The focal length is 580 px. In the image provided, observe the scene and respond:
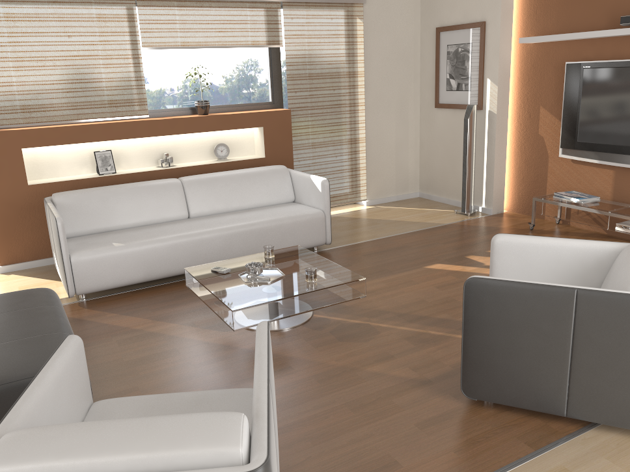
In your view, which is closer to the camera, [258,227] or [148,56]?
[258,227]

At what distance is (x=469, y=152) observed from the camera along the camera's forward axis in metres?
6.10

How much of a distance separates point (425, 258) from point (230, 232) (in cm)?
166

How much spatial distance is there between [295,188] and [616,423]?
3634 mm

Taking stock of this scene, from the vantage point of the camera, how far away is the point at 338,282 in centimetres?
358

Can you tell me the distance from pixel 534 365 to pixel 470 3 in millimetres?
4629

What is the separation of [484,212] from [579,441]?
4076mm

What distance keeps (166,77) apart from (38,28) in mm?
1219

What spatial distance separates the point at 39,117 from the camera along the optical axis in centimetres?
497

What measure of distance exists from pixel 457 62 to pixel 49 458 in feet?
19.4

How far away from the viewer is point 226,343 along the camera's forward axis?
3.50 metres

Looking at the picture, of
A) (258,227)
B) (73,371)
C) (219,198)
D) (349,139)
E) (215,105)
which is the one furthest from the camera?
(349,139)

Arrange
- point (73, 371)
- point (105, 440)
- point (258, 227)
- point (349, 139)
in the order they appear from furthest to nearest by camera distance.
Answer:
1. point (349, 139)
2. point (258, 227)
3. point (73, 371)
4. point (105, 440)

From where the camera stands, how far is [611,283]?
2.68m

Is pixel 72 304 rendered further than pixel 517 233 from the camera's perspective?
No

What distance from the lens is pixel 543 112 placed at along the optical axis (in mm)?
5751

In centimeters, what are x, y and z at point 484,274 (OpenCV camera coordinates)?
(131, 30, 446)

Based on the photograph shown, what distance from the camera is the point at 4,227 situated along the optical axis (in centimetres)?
495

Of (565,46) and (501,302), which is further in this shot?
(565,46)

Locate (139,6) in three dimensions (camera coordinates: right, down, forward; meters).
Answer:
(-1.57, -2.06, 5.17)

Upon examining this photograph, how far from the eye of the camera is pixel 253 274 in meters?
3.71

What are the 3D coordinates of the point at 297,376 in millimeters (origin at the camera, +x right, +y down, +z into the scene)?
(-92, 753, 3084)

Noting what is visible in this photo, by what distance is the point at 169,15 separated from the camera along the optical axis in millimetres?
5312
